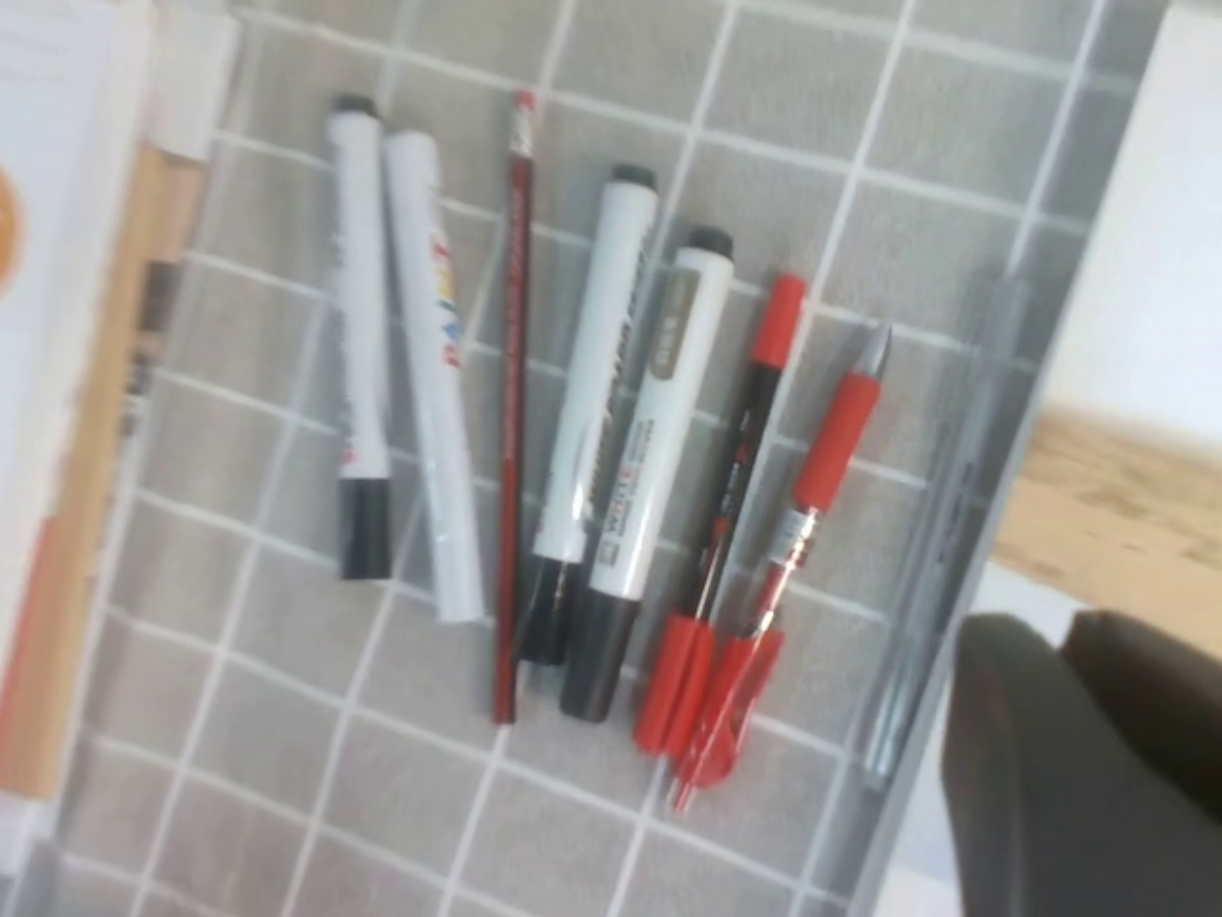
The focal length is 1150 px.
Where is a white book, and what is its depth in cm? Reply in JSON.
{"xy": [1146, 249], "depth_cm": 29.2}
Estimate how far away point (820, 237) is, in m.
0.33
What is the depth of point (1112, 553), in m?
0.29
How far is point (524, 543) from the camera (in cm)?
34.3
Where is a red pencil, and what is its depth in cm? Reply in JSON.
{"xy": [512, 402], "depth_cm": 34.0}
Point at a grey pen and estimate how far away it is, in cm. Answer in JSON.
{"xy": [946, 518], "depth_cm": 31.7}
